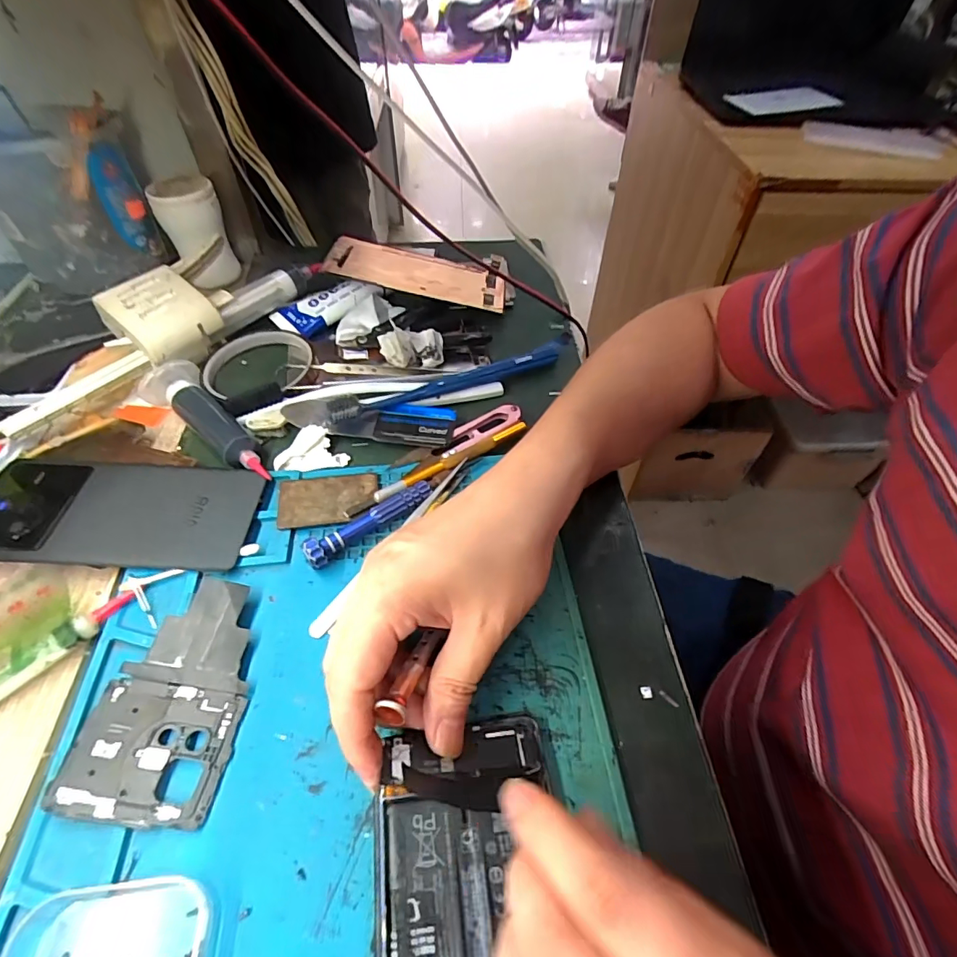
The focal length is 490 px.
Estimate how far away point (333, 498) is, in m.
0.30
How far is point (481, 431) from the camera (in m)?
0.34
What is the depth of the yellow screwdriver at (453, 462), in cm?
32.2
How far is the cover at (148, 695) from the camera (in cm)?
23.1
